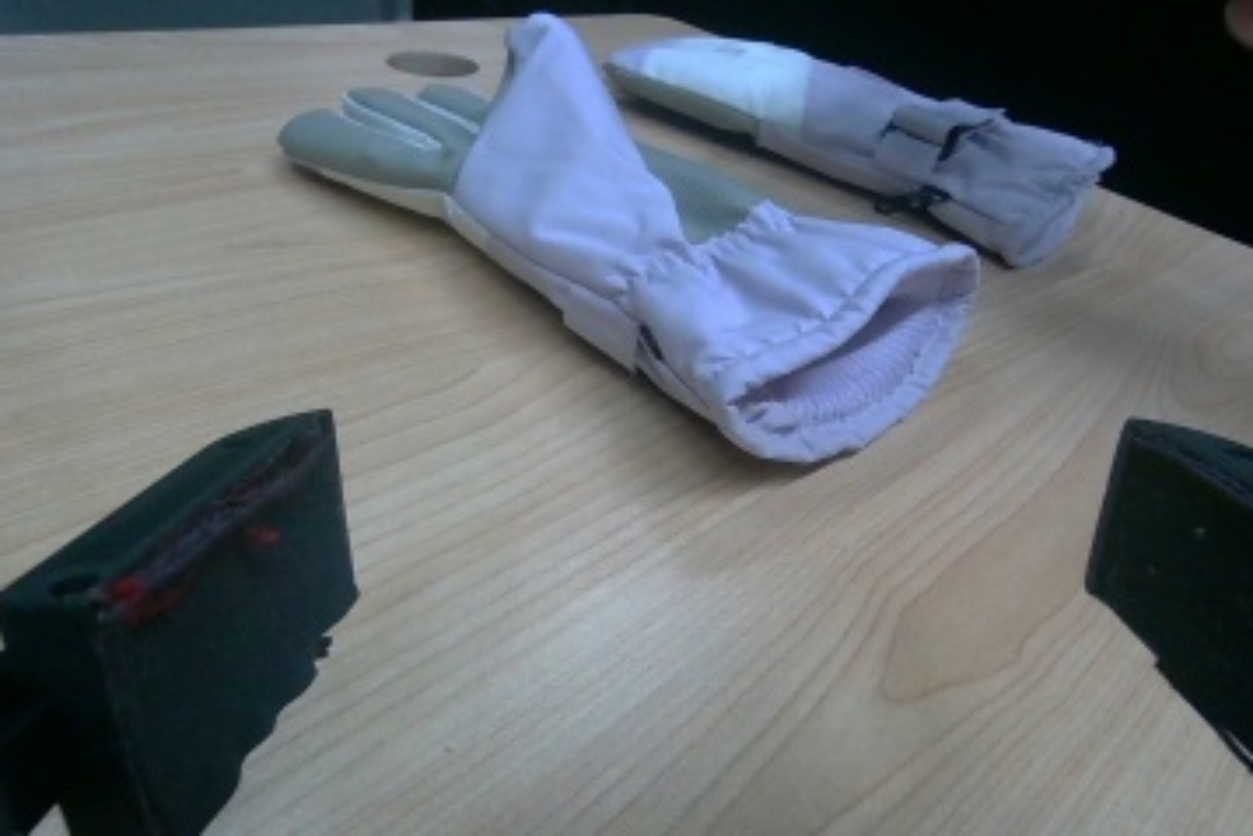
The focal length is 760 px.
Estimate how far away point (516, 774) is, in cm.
12.5
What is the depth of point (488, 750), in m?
0.13
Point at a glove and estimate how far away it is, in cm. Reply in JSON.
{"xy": [999, 176], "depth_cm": 31.1}
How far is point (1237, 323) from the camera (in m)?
0.30
